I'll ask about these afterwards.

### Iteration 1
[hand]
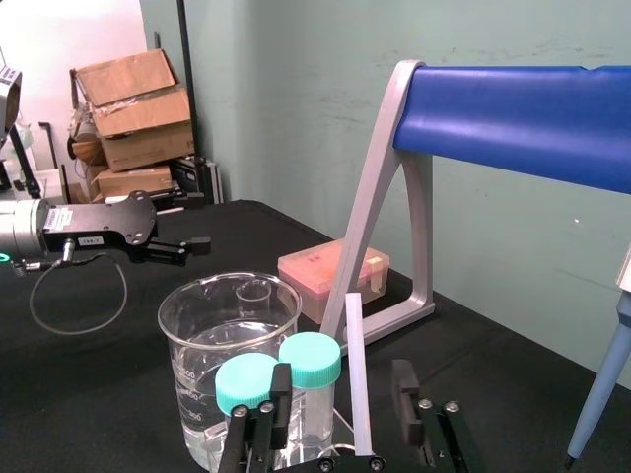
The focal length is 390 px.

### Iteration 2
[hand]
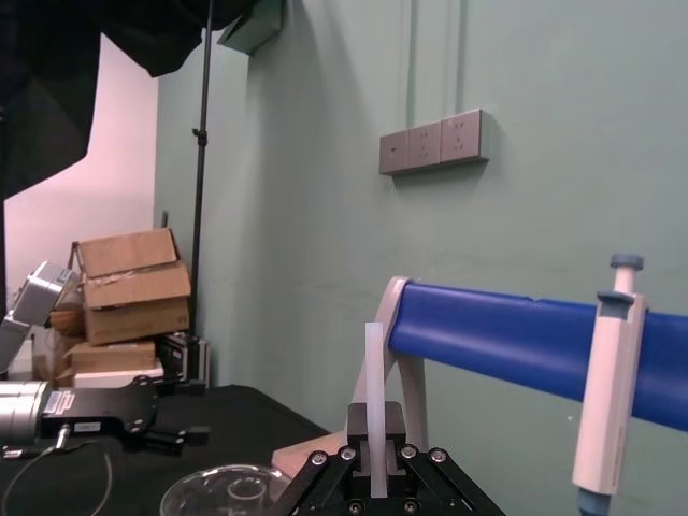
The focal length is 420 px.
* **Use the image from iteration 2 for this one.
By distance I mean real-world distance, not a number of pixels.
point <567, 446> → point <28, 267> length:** 261.1 cm.
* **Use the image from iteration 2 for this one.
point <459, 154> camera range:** 79.0 cm.
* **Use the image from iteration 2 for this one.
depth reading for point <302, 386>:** 126.6 cm.
